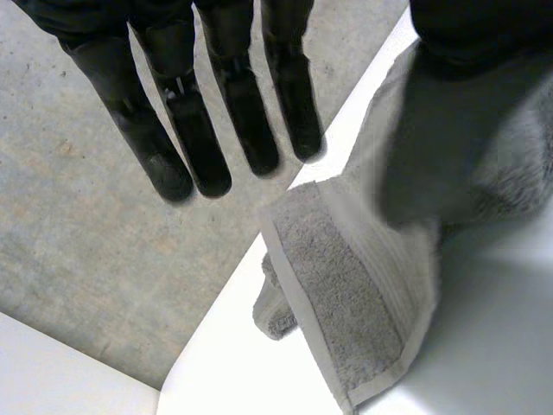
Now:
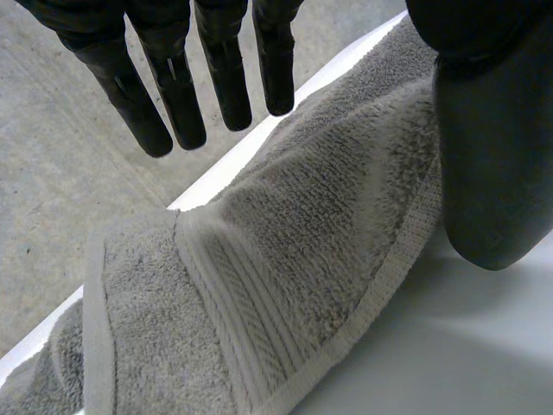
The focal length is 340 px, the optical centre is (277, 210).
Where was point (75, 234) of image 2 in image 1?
[241, 200]
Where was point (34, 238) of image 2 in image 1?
[215, 208]
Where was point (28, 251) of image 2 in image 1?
[213, 219]
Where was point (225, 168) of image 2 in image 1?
[351, 115]
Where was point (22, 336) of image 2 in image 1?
[225, 281]
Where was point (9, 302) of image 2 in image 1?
[211, 258]
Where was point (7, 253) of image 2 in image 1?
[201, 223]
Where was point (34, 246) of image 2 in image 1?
[216, 214]
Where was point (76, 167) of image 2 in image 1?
[229, 146]
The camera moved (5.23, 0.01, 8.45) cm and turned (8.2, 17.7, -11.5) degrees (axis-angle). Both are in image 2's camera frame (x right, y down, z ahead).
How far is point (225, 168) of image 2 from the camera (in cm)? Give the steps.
Same point in image 1: (351, 115)
Lens distortion: small
With the camera's turn undone = (351, 115) rotated by (-8.2, -17.7, 11.5) degrees = (256, 173)
Parallax in x = 256 - 225 = 31 px
Pixels from centre = 256 - 277 = -21 px
Depth = (focal length * move right - pixels from centre * move ahead) / parallax = (340 * 5.23 - (-21) * 8.45) / 31 = (1778.2 - (-177.45)) / 31 = 1955.65 / 31 = 63.1 cm
